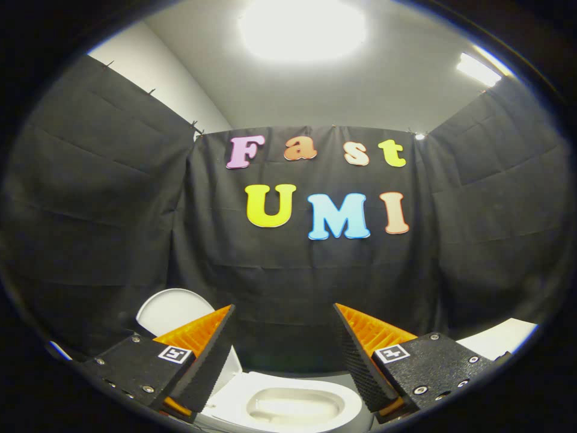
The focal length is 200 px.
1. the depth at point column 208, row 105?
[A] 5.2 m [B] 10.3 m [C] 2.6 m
C
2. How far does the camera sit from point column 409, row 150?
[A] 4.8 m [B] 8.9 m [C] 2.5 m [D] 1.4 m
D
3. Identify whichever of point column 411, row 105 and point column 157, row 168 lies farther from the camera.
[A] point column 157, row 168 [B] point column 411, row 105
B
